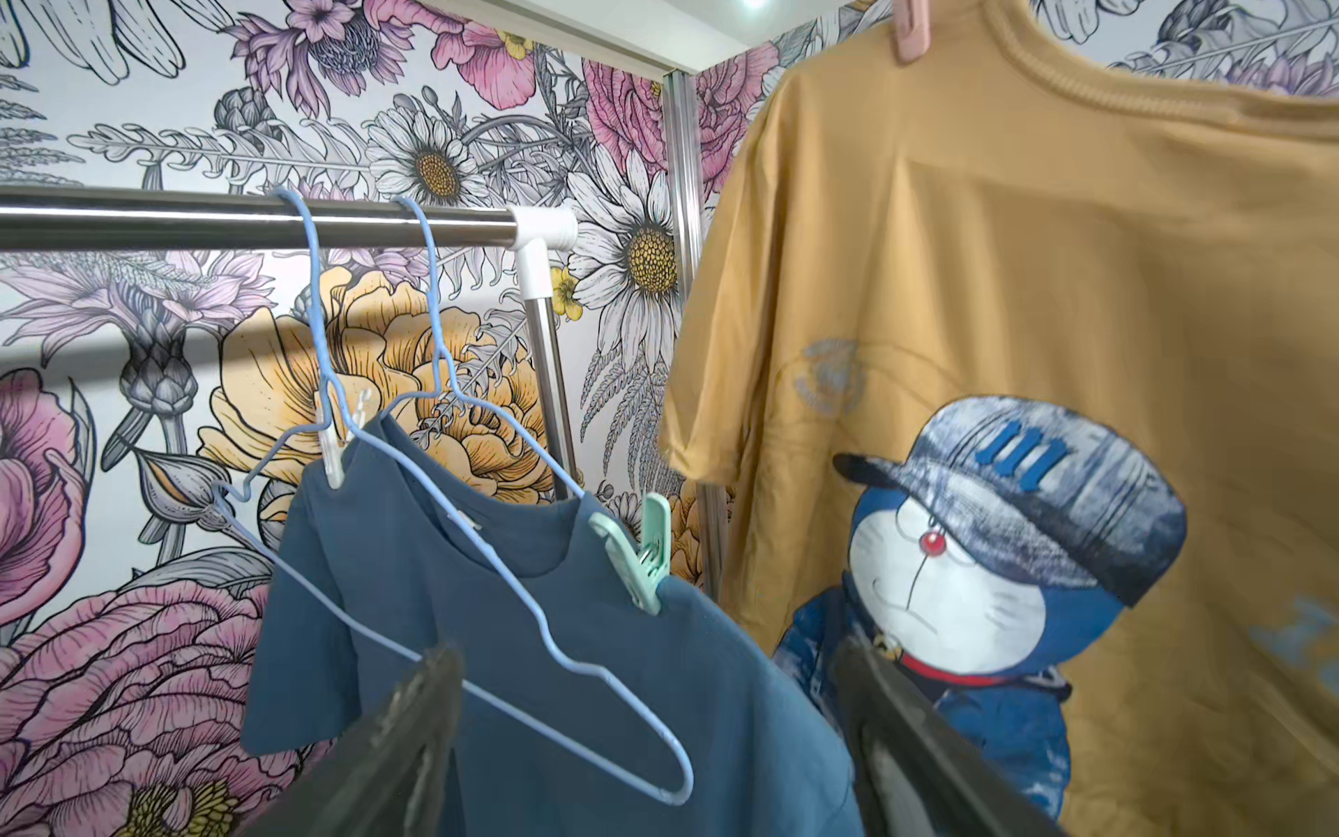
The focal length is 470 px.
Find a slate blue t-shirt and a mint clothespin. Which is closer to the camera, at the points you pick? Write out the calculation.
Slate blue t-shirt: pixel (379, 547), depth ≈ 34.5 cm
Mint clothespin: pixel (639, 565), depth ≈ 21.0 cm
Compare the depths: 21.0 < 34.5
Closer: mint clothespin
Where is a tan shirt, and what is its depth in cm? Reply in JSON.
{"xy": [1029, 228], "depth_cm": 26.8}
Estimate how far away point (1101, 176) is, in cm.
24.6
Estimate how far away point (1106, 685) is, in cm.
29.1
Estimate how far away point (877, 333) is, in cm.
32.9
